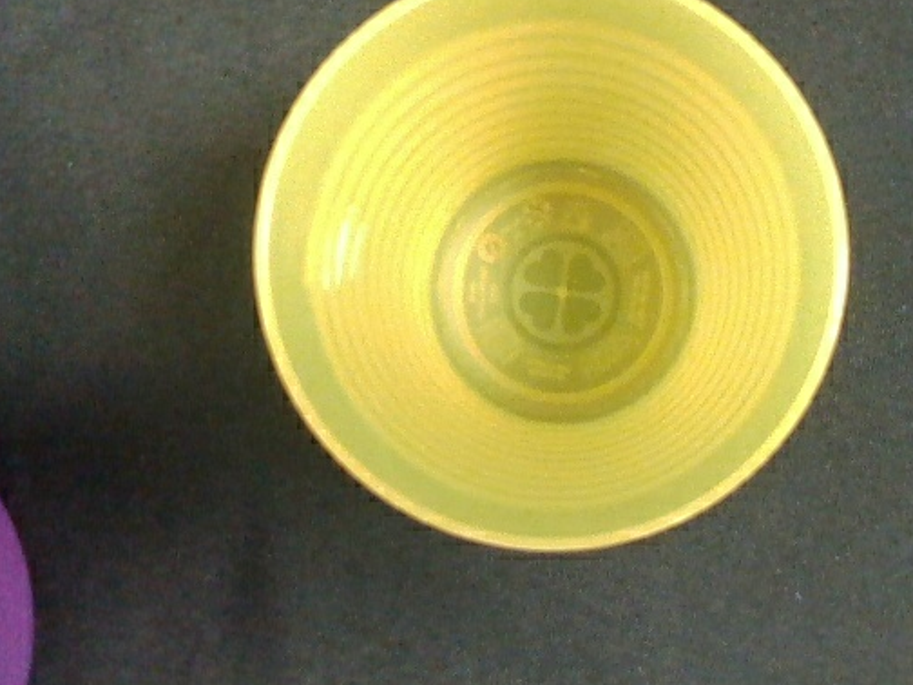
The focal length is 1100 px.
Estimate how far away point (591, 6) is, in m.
0.151
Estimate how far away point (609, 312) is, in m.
0.227
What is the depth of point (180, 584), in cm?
22.9
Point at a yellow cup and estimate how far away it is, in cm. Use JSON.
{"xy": [549, 229], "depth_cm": 22.7}
